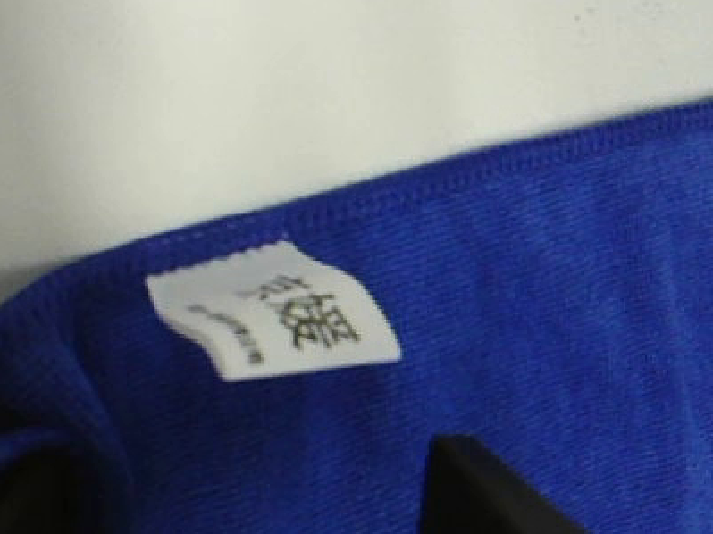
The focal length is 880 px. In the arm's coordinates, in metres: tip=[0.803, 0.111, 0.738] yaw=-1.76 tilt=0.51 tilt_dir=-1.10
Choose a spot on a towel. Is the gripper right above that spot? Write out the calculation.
Towel: pixel (528, 313)
Where the gripper would land: (199, 477)
Offset right in the image ≈ 0.065 m
Offset up in the image ≈ 0.024 m
Image right, in the arm's axes = (cos(yaw), sin(yaw)) = (cos(-1.76), sin(-1.76)) = (-0.188, -0.982)
Image up, in the arm's axes = (-sin(yaw), cos(yaw)) = (0.982, -0.188)
Move = offset right × image right + offset up × image up = 0.065 × (-0.188, -0.982) + 0.024 × (0.982, -0.188) = (0.011, -0.068) m
Target = tip + move = (0.803, 0.111) + (0.011, -0.068) = (0.814, 0.043) m
Length of the move = √(0.011² + (-0.068)²) = 0.069 m
Lined up (within 0.02 m)? 0.069 ≥ 0.02, so no
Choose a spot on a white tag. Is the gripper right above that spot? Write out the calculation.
White tag: pixel (272, 324)
Where the gripper would land: (199, 477)
Offset right in the image ≈ 0.000 m
Offset up in the image ≈ 0.026 m
Image right, in the arm's axes = (cos(yaw), sin(yaw)) = (cos(-1.76), sin(-1.76)) = (-0.188, -0.982)
Image up, in the arm's axes = (-sin(yaw), cos(yaw)) = (0.982, -0.188)
Move = offset right × image right + offset up × image up = 0.000 × (-0.188, -0.982) + 0.026 × (0.982, -0.188) = (0.026, -0.005) m
Target = tip + move = (0.803, 0.111) + (0.026, -0.005) = (0.829, 0.106) m
Length of the move = √(0.026² + (-0.005)²) = 0.026 m
Lined up (within 0.02 m)? 0.026 ≥ 0.02, so no
